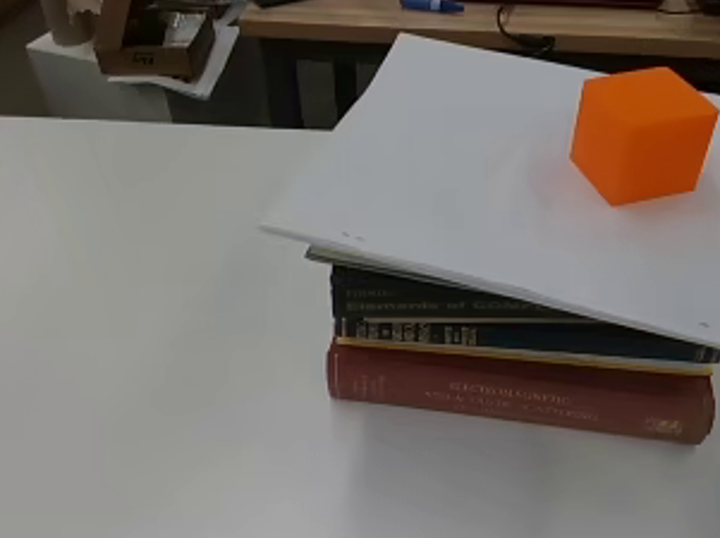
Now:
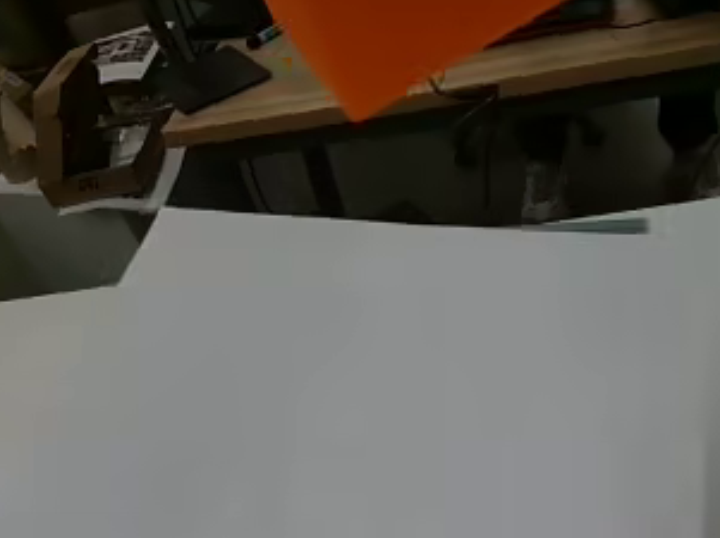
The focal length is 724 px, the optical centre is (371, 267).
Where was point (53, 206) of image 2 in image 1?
[102, 73]
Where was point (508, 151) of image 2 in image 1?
hidden
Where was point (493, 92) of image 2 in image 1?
[550, 43]
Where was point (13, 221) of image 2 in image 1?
[53, 80]
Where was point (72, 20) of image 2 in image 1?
out of view
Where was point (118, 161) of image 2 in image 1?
[172, 43]
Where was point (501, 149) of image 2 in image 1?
hidden
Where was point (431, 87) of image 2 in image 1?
[498, 27]
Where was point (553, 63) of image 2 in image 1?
[604, 30]
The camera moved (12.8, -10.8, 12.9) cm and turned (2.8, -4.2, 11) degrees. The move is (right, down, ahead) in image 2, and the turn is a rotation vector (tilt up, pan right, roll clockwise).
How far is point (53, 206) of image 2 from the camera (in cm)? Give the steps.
Match in image 1: (102, 73)
Lens distortion: small
Corrected for the turn = (102, 73) rotated by (-2.8, 4.2, -11) degrees = (136, 162)
Shift in x = 136 - 53 = 83 px
Pixels from centre = 136 - 371 = -235 px
Depth = (focal length * move right - pixels from centre * move ahead) / shift = (724 * 12.8 - (-235) * 12.9) / 83 = (9267.2 - (-3031.5)) / 83 = 12298.7 / 83 = 148.2 cm
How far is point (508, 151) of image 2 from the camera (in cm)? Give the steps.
Match in image 1: hidden, so can't triangulate
Estimated depth ≈ 196.0 cm
